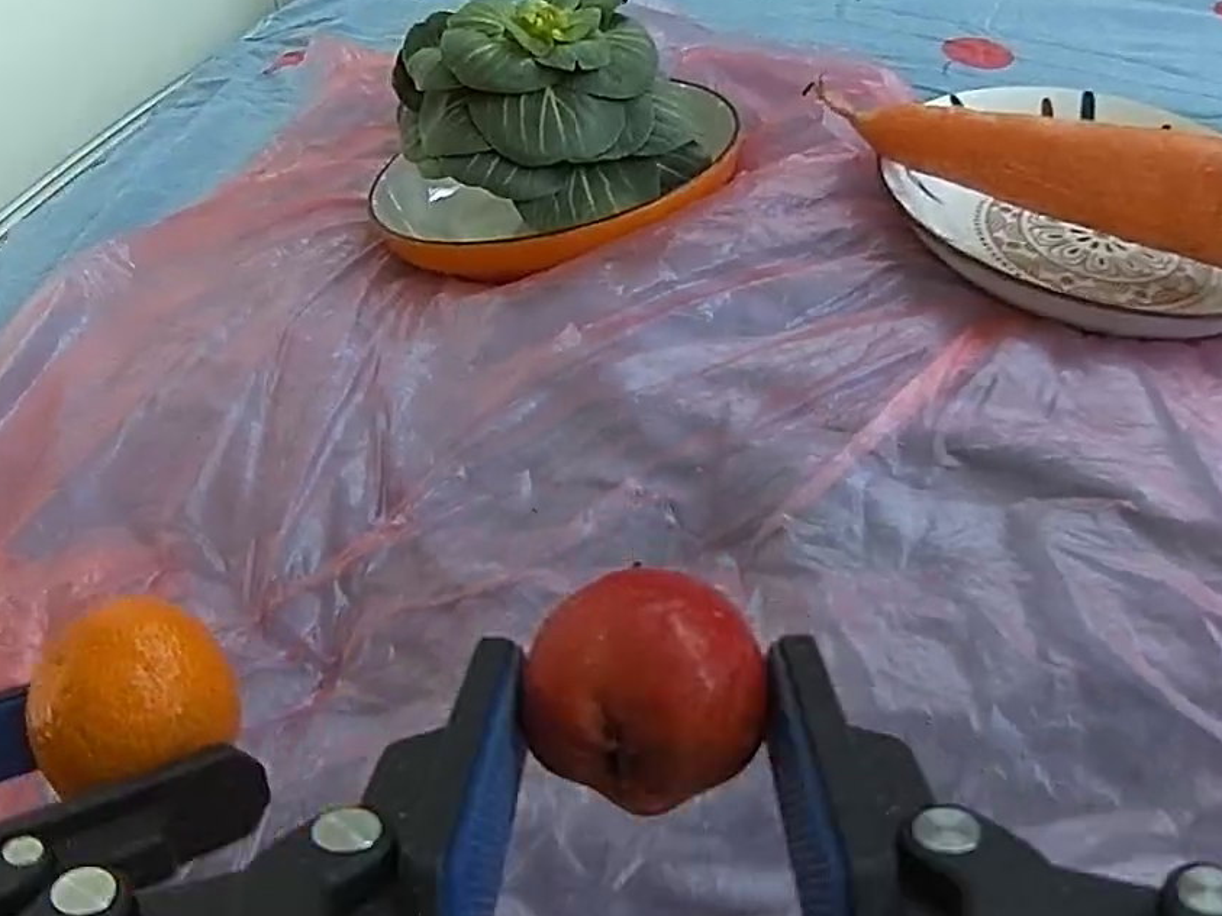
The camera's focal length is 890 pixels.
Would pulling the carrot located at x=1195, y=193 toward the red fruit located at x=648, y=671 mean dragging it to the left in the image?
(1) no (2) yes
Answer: (2) yes
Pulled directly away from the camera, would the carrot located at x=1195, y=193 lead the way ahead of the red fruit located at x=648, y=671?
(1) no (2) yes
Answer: (2) yes
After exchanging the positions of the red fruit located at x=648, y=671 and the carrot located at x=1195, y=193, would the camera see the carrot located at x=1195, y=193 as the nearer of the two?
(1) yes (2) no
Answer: (1) yes
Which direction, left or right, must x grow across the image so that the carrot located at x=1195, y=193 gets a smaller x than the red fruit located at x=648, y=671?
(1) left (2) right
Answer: (1) left
